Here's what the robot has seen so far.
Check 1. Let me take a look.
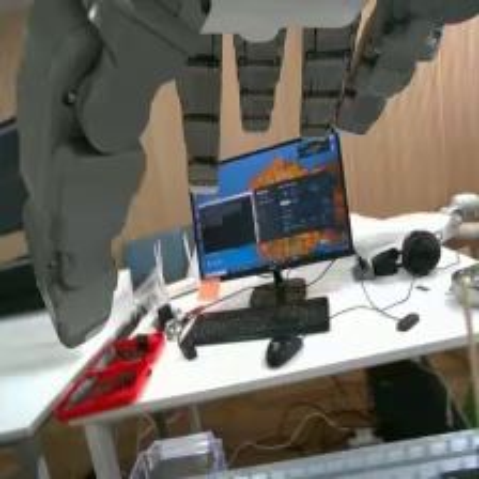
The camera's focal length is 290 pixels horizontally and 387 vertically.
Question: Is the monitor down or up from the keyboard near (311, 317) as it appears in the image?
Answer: Up

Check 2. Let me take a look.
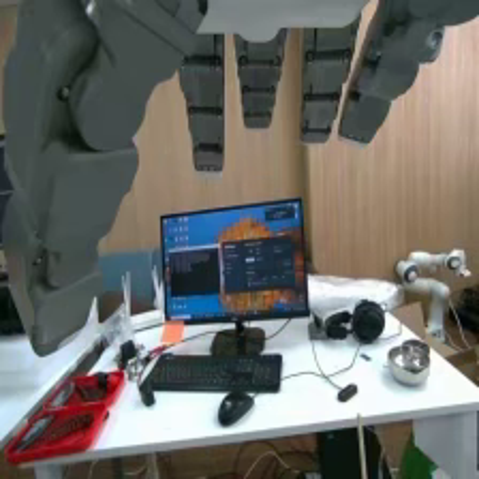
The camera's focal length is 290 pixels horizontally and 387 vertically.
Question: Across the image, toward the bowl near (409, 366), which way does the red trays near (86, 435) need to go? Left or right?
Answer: Right

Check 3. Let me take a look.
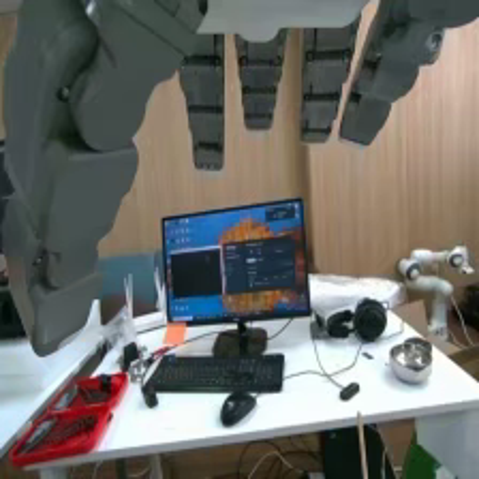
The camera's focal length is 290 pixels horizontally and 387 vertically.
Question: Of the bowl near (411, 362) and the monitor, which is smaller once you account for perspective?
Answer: The bowl

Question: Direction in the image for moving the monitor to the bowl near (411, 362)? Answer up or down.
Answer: Down

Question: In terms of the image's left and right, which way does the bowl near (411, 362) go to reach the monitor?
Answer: Left

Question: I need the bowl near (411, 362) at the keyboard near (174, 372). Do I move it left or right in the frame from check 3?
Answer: Left

